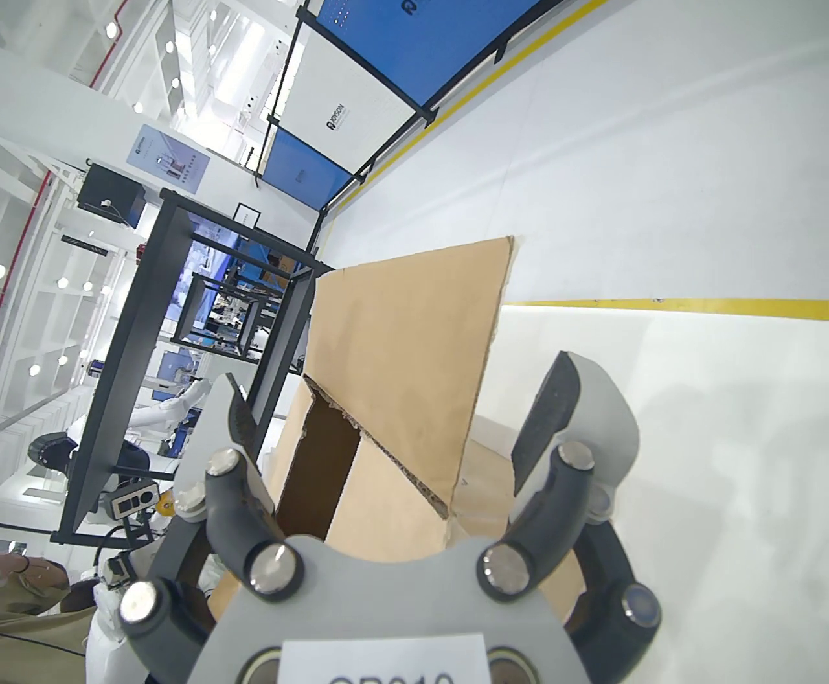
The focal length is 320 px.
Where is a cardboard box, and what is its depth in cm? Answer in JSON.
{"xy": [416, 385], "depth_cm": 16.3}
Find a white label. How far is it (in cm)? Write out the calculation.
Location: (436, 659)
Opposite edges: (280, 659), (486, 659)
Apparent size = 486 − 280 = 206 px
Real size ≈ 3.6 cm
Distance from the camera = focal length × real size / apparent size = 320 × 3.6 / 206 = 5.6 cm
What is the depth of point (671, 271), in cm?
79.9
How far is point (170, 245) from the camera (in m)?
0.728
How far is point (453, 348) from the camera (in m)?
0.141
